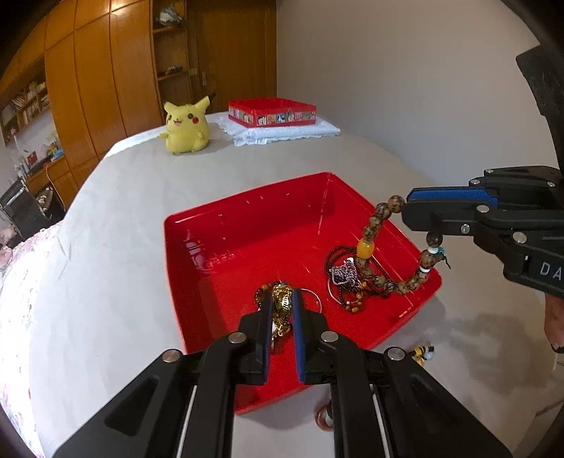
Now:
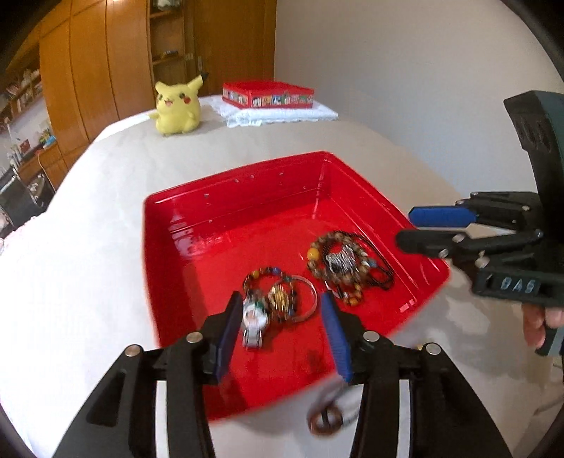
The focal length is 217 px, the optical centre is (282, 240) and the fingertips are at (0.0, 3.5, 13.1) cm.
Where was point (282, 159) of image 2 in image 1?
[288, 181]
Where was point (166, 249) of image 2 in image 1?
[186, 265]
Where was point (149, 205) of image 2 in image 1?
[169, 224]
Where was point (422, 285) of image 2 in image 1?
[418, 293]
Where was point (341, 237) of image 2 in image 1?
[344, 251]
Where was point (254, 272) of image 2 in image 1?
[263, 285]
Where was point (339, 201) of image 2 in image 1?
[342, 219]
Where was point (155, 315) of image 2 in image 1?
[179, 324]
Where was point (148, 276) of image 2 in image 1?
[171, 289]
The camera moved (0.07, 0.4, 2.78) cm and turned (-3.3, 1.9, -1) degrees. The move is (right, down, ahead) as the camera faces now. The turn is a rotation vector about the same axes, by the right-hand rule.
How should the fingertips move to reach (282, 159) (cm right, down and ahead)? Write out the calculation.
In image 1: (288, 181)
Lens distortion: small
With the camera's turn undone = (288, 181) rotated by (3.3, -1.9, 1) degrees = (282, 167)
Parallax in y = 167 - 159 = 8 px, too small to triangulate
Depth by eye: about 26.0 cm
Right of the camera: about 0.0 cm
Down from the camera: about -10.1 cm
From the fingertips = (right, down, depth) - fingertips = (0.0, -10.1, 26.0) - (0.0, 3.5, 13.1) = (0.0, -13.6, 12.9) cm
Between the fingers? no
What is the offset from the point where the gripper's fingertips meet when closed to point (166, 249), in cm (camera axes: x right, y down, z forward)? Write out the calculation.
In image 1: (186, 265)
Lens distortion: too large to triangulate
Depth by eye: about 22.4 cm
Right of the camera: about -13.3 cm
Down from the camera: about 1.1 cm
From the fingertips = (right, down, depth) - fingertips = (-13.3, 1.1, 22.4) - (0.0, 3.5, 13.1) = (-13.3, -2.4, 9.3) cm
Between the fingers? no
